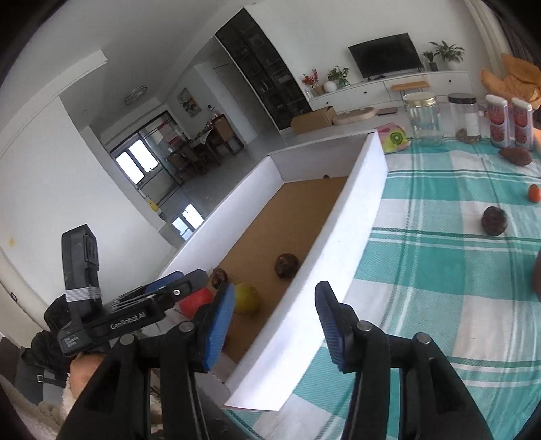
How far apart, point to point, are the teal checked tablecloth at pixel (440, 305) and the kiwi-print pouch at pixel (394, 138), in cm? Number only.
40
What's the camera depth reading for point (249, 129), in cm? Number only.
415
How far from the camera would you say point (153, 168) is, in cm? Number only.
451
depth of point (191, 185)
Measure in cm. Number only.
420
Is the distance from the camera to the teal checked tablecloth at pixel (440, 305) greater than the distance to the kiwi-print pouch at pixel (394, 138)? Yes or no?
No
